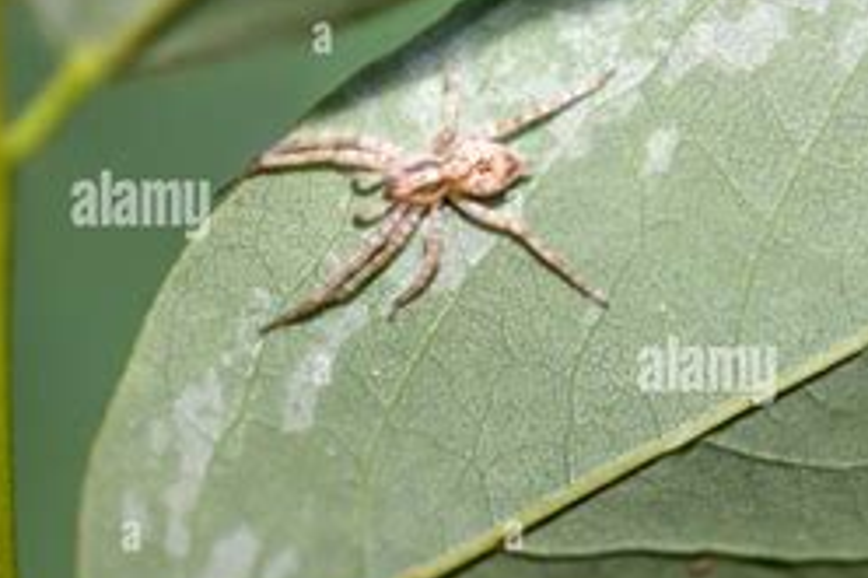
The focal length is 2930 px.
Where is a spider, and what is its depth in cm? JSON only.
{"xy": [425, 197], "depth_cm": 14.4}
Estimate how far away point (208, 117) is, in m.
0.156
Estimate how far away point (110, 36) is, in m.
0.143
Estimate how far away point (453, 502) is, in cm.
14.3
